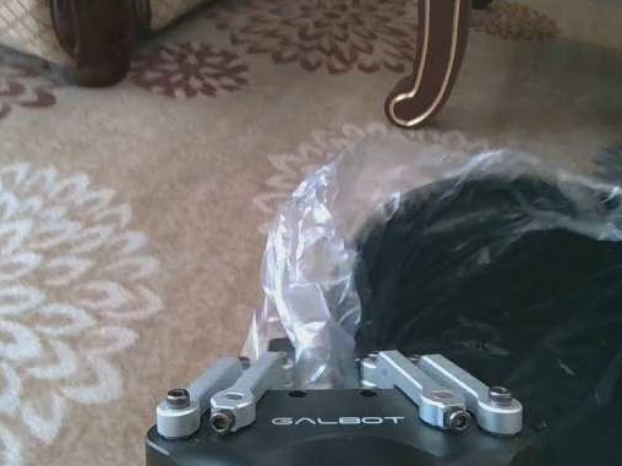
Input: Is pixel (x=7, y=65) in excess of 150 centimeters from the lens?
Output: no
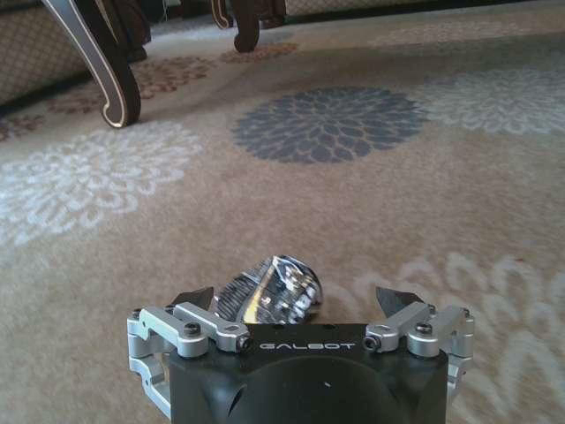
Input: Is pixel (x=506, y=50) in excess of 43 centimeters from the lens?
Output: yes
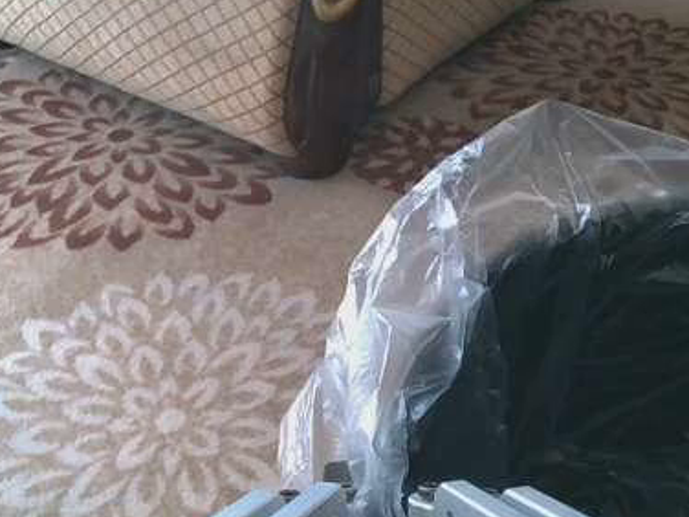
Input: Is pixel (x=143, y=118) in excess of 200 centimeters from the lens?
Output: no
